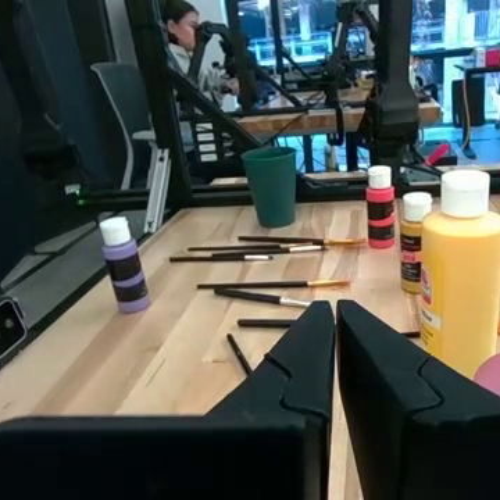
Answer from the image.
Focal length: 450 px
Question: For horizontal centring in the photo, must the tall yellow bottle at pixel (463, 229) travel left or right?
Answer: left

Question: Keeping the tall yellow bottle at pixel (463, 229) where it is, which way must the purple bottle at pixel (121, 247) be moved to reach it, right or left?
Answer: right

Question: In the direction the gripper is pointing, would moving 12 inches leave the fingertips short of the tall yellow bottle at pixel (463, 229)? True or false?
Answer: false

